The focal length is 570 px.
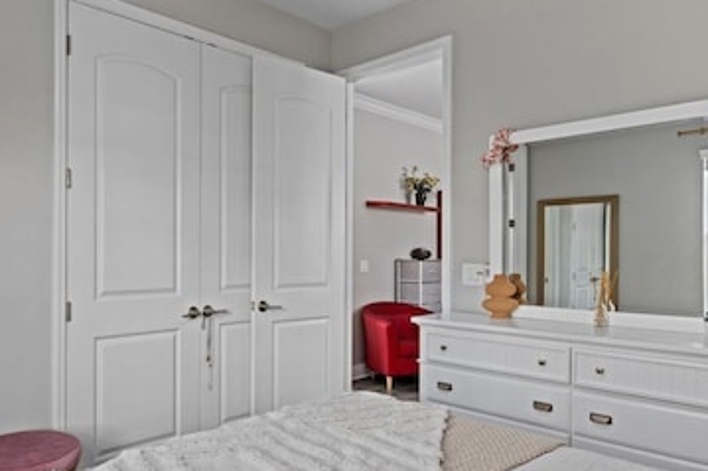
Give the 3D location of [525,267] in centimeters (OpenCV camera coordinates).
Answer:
(86, 17, 313)

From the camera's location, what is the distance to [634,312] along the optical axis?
282cm

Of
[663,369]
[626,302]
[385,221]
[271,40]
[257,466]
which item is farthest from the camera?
[385,221]

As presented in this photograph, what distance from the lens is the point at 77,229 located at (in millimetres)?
2507

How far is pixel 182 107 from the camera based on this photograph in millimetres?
2972

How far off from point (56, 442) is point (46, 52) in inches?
66.9

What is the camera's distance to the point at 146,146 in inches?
110

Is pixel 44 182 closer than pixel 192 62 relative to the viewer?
Yes

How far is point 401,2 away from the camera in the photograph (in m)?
3.65

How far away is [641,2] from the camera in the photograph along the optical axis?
113 inches

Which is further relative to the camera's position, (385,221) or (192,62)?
(385,221)

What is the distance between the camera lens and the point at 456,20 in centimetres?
343

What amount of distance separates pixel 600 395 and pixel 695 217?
88 cm

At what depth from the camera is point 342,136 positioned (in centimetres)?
389

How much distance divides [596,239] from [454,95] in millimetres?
1097

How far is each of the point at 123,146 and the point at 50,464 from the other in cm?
149

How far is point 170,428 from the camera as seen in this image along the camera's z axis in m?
2.85

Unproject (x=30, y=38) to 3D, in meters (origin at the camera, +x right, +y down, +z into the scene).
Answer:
(-1.43, -0.87, 2.40)

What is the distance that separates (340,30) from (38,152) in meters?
2.31

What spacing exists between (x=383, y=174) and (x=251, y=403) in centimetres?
322

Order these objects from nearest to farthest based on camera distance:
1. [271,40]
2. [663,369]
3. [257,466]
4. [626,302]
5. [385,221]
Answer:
1. [257,466]
2. [663,369]
3. [626,302]
4. [271,40]
5. [385,221]

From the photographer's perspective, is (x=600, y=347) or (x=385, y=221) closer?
(x=600, y=347)

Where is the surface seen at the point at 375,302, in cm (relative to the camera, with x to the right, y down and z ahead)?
(18, 67, 570)
